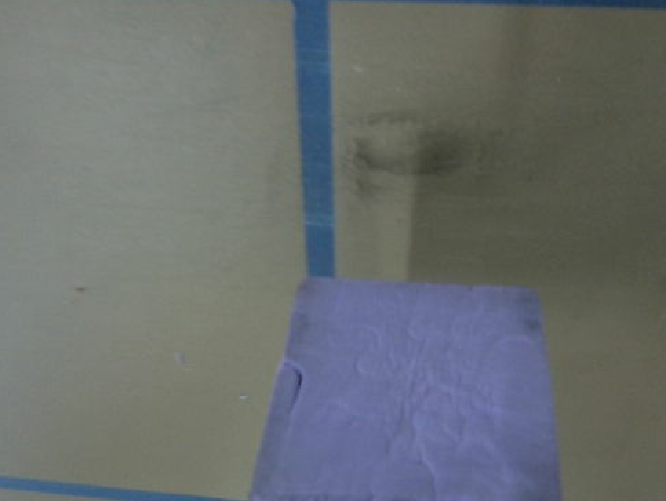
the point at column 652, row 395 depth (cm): 24
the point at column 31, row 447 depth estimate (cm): 31
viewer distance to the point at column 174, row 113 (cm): 20
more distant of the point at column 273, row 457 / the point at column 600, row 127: point at column 600, row 127
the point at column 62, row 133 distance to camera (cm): 21
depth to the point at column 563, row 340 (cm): 23
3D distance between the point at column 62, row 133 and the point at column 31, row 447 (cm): 17
